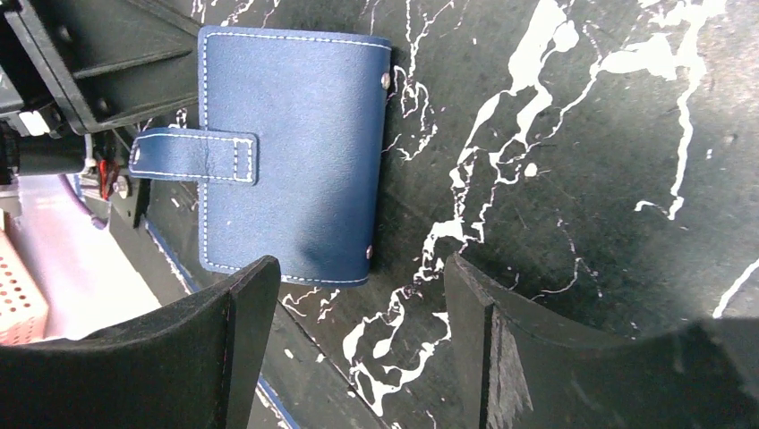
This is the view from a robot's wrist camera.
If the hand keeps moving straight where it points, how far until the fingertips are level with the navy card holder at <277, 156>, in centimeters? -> 4.0 cm.
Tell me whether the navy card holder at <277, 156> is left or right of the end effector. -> Left.
